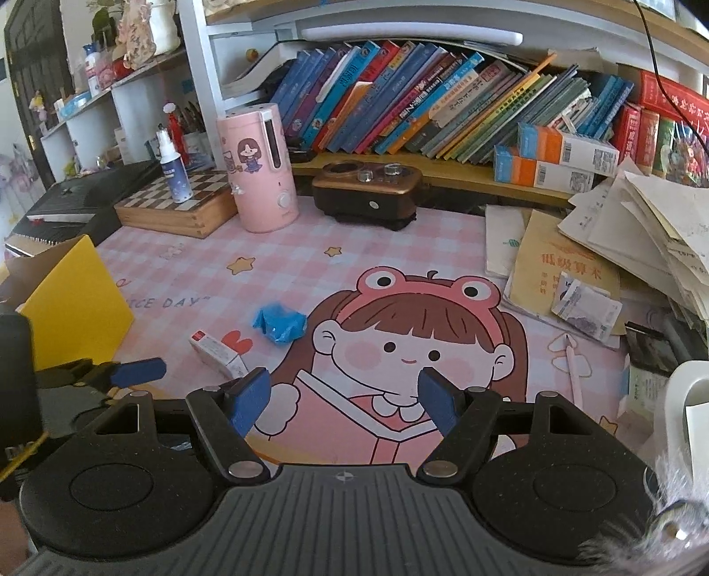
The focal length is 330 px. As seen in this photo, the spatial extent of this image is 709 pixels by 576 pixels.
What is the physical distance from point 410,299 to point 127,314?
305mm

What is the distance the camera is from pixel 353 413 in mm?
224

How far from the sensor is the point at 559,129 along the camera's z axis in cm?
34.6

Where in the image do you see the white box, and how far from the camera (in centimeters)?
(217, 353), 23.8 centimeters

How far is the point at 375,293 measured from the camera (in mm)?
314

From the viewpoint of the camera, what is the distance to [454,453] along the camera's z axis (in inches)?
2.38

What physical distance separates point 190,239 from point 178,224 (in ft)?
0.11

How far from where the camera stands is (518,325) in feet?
0.85

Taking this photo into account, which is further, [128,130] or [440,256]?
[128,130]

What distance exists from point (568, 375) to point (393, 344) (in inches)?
5.90

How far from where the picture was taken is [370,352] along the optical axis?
0.861 feet

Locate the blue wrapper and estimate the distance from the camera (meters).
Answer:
[279, 326], 0.265 meters

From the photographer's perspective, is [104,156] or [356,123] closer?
[356,123]

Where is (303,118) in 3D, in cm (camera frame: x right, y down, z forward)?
(-6.8, -30.2, 50.5)

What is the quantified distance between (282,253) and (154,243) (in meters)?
0.24

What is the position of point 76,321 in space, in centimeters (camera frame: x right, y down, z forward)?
(-25.1, 2.5, 23.7)

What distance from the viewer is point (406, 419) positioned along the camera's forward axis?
0.704 feet

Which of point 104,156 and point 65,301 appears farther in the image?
point 104,156

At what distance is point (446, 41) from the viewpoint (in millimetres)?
338
